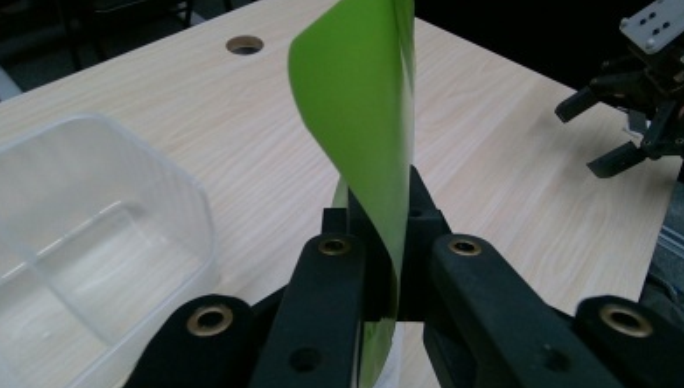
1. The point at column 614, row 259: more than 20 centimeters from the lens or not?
yes
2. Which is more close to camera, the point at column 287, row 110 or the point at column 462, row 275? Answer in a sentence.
Checking the point at column 287, row 110 against the point at column 462, row 275, the one with less depth is the point at column 462, row 275.
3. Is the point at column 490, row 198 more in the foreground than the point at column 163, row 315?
no
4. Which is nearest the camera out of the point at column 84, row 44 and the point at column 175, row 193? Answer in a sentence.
Of the point at column 84, row 44 and the point at column 175, row 193, the one in front from the camera's view is the point at column 175, row 193.
